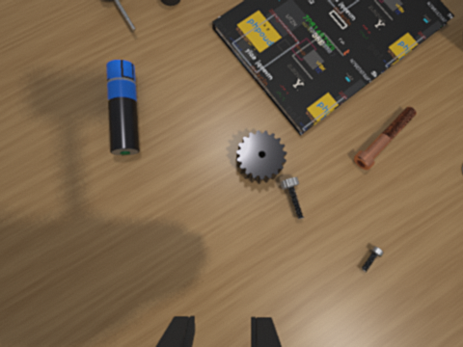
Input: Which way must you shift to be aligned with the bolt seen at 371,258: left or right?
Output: right
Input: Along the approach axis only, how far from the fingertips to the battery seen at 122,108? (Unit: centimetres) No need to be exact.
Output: 13 centimetres
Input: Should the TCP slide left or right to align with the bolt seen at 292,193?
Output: right
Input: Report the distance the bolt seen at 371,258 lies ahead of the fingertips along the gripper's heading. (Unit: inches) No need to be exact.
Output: 4 inches
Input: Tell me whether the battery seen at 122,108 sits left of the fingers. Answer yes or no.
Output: yes
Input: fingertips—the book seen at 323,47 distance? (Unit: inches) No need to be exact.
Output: 9 inches
